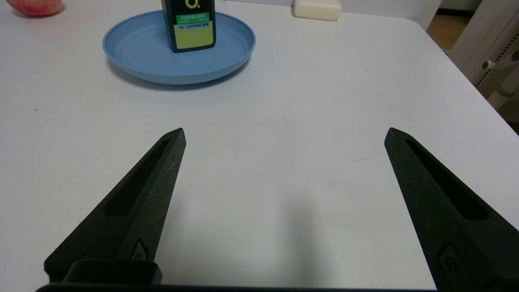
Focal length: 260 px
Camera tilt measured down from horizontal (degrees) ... 46
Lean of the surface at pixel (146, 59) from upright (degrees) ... 89
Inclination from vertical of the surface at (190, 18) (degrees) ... 3
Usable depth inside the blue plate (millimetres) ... 22
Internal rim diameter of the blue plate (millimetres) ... 188
